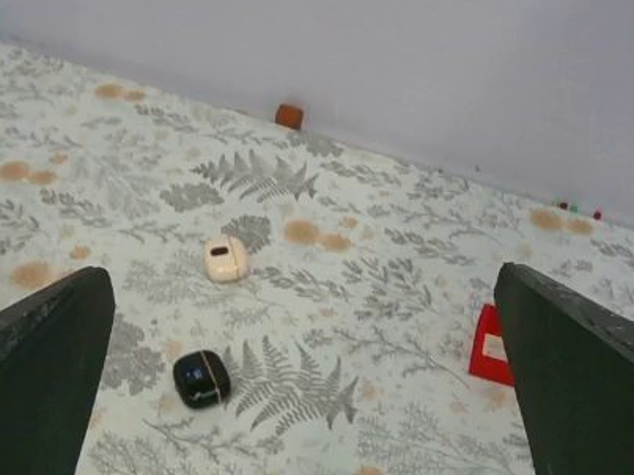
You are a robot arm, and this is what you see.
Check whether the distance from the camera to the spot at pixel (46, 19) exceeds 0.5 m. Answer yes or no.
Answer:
Yes.
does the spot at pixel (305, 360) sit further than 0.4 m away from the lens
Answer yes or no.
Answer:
Yes.
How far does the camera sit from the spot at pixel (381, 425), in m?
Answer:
About 0.597 m.
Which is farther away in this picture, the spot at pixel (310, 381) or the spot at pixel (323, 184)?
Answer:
The spot at pixel (323, 184).
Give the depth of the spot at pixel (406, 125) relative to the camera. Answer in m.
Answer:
About 0.868 m.
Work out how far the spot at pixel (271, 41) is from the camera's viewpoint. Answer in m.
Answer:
About 0.863 m.
